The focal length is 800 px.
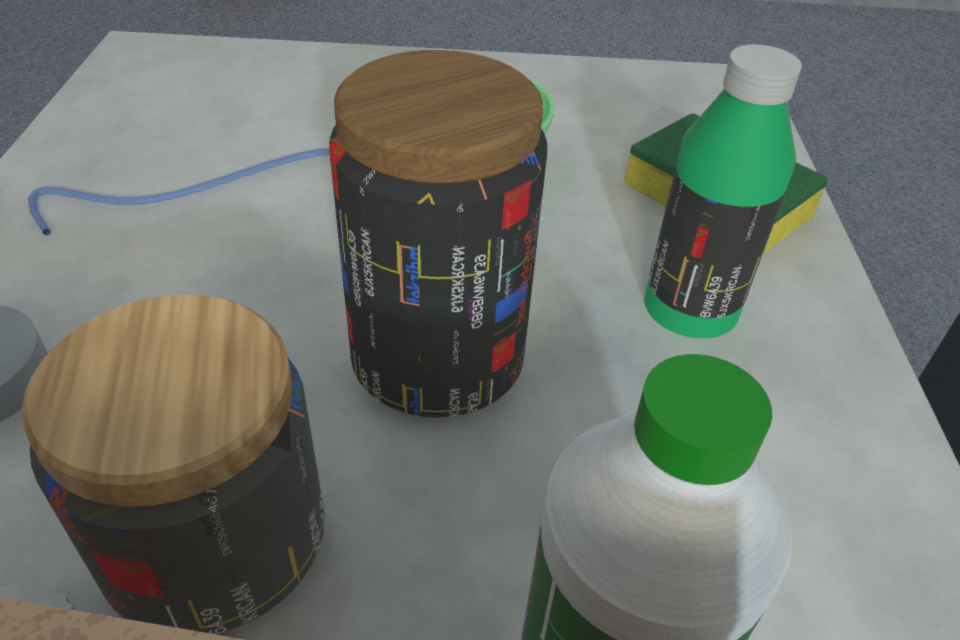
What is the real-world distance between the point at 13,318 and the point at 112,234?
0.309ft

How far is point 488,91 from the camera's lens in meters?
0.307

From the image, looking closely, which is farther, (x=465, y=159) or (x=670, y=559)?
(x=465, y=159)

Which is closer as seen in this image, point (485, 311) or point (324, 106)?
point (485, 311)

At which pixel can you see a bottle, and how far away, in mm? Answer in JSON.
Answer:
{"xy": [664, 516], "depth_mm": 193}

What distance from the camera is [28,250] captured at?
453 mm

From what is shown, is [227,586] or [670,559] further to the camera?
[227,586]

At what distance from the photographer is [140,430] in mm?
243

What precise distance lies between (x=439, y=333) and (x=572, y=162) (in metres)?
0.251

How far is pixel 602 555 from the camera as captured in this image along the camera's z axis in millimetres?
201

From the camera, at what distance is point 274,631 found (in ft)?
0.984

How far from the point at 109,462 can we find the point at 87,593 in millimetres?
106

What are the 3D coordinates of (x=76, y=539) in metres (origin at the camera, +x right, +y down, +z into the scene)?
(-0.131, 0.071, 0.259)

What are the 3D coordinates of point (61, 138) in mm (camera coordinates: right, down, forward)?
(-281, -122, 537)

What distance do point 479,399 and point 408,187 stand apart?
0.120 m

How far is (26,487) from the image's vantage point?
0.341 metres

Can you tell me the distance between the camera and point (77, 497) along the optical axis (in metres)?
0.244

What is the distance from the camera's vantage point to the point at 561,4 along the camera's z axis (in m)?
3.034
